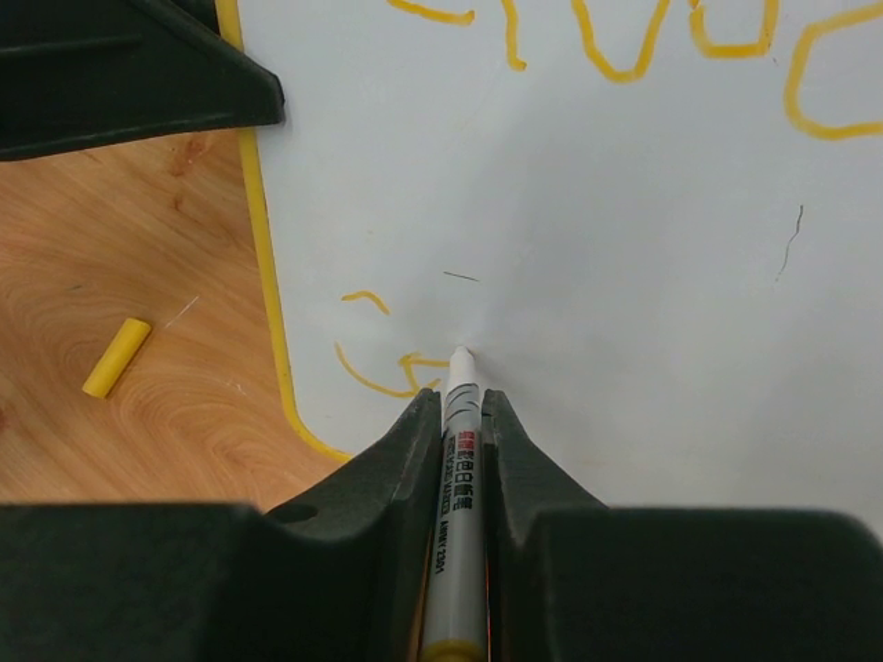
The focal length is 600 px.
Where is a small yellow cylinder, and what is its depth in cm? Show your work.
Position in the image: (134, 330)
Edge pixels: (91, 395), (140, 321)
Span in the image = √((140 − 91)² + (395 − 321)²) = 89 px
True span ≈ 4.1 cm
Distance from the camera = focal length × true span ÷ span in the image = 600 × 4.1 ÷ 89 = 27.6 cm
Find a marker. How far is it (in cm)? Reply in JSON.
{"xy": [451, 635], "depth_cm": 7.6}
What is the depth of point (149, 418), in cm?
28.8
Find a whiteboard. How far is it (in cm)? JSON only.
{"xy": [719, 206], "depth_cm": 15.0}
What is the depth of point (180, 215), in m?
0.32
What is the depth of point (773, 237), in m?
0.15
